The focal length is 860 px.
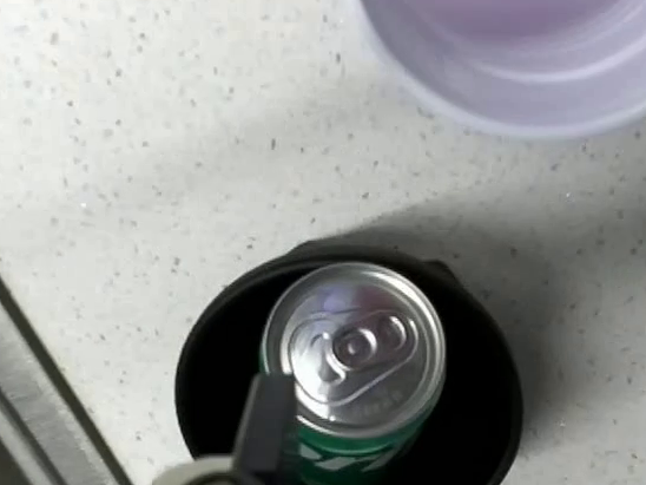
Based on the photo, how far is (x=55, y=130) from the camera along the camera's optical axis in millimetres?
336

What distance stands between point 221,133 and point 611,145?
0.142 metres

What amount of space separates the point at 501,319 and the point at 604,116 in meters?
0.155

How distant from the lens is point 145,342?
0.369 m

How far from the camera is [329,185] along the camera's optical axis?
1.082 feet

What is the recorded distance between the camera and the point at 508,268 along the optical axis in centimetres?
33.4

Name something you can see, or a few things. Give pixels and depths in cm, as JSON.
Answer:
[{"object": "bowl", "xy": [478, 434], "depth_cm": 30.9}, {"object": "can", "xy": [360, 351], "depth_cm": 27.6}]

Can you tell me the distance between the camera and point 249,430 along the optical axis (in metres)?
0.135

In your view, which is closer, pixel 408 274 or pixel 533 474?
pixel 408 274

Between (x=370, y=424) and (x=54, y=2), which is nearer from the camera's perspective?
(x=370, y=424)

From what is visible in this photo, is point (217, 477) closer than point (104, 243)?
Yes

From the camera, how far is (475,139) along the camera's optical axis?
31.5 centimetres

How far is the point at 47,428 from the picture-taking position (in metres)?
0.387

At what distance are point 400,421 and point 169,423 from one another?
0.476 feet

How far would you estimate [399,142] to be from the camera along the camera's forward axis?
320 mm

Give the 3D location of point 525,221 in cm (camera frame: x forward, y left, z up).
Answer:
(32.5, -7.6, 0.8)

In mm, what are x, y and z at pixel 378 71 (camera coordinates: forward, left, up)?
(311, -20, 60)

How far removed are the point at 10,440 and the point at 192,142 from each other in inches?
6.64
